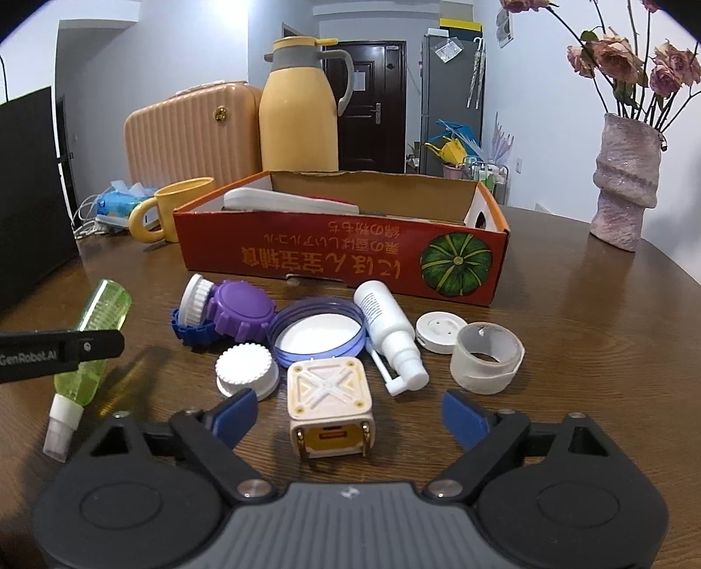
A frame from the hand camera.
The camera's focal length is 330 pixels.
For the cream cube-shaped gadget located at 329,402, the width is 4 cm.
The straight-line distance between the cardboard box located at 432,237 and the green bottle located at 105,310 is 24 cm.
